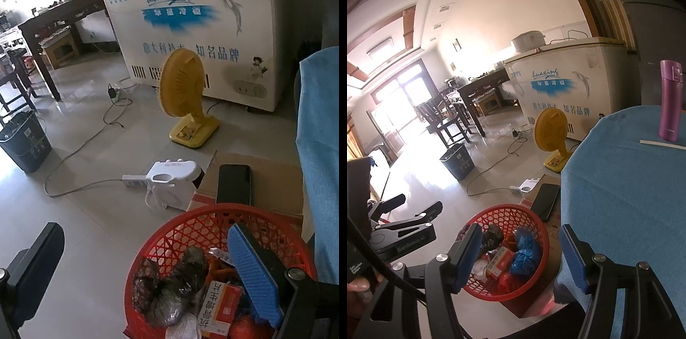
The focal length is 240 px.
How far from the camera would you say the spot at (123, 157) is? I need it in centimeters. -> Around 123.0 cm.
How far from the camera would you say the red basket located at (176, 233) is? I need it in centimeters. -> Around 33.2 cm.
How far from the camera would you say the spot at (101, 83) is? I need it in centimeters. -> Around 189.4 cm.
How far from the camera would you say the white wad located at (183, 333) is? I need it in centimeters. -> Around 24.0 cm.
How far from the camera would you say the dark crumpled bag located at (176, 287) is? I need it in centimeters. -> Around 27.3 cm.
